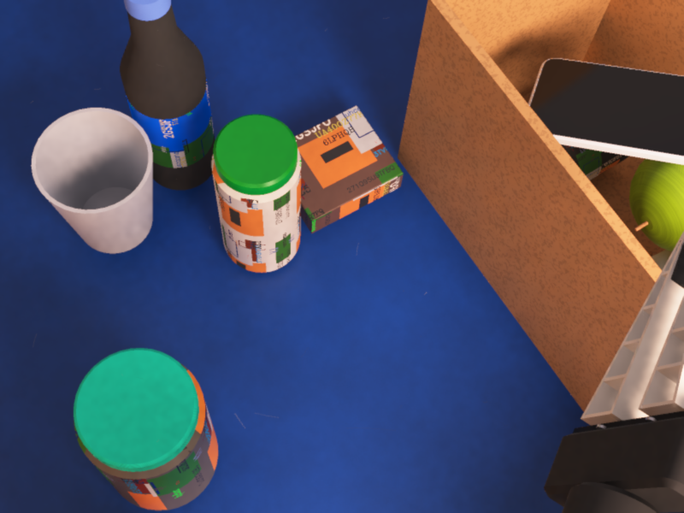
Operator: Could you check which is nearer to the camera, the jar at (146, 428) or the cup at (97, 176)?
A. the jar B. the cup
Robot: A
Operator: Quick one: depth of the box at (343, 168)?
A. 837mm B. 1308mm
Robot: A
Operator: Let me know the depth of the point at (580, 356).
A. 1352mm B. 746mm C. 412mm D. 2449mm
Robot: B
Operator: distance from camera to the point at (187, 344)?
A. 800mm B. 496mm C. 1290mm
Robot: A
